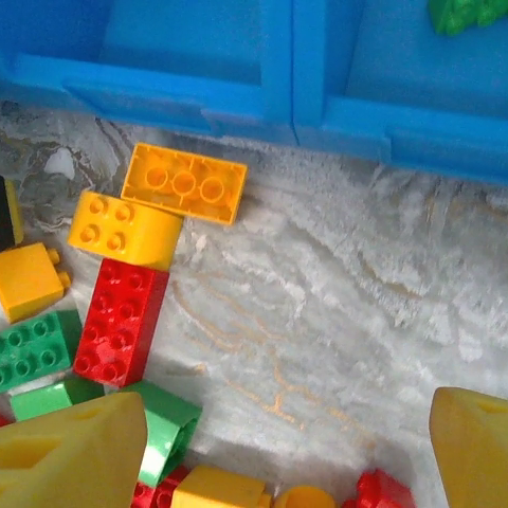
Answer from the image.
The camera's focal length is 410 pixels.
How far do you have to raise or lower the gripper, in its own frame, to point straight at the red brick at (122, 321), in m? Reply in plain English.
Move the gripper 0.051 m down.
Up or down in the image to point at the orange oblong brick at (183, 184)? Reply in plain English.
The gripper should go up.
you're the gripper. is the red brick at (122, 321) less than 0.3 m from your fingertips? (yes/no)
yes
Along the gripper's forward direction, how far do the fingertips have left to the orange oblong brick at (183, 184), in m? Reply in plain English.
I'd say 0.145 m.
